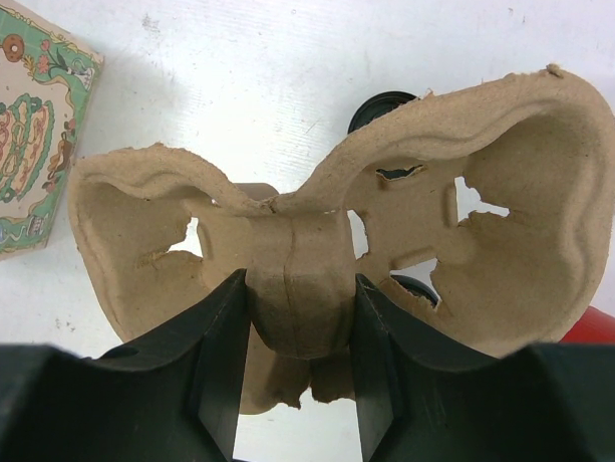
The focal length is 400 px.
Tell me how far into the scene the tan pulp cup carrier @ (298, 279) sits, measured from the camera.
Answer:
11.9 cm
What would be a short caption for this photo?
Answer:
Gripper holding a pulp cup carrier
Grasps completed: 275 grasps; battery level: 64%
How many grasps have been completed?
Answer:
275 grasps have been completed.
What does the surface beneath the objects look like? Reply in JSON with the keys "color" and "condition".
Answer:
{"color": "white", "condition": "lightly marked"}
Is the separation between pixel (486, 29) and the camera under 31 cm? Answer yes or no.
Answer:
no
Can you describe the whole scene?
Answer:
Two dark gripper fingers reach in from the bottom and close on the middle of a tan molded pulp cup carrier with two openings. Below it is a white surface, with a patterned, book-like or box-like item at the upper left and a red object partly in view at the right. Black rounded shapes show behind and through the carrier.
